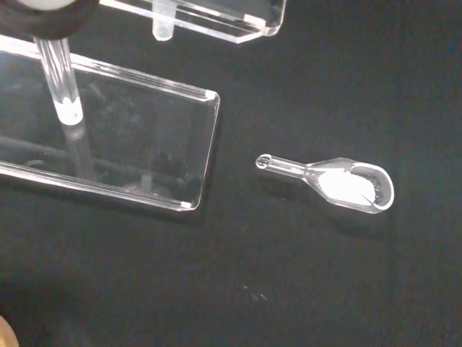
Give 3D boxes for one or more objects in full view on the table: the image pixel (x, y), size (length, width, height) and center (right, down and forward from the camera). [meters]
1. clear plastic scoop: [367, 188], [0.102, 0.032, 0.025], [0.071, 0.002, 0.329] m

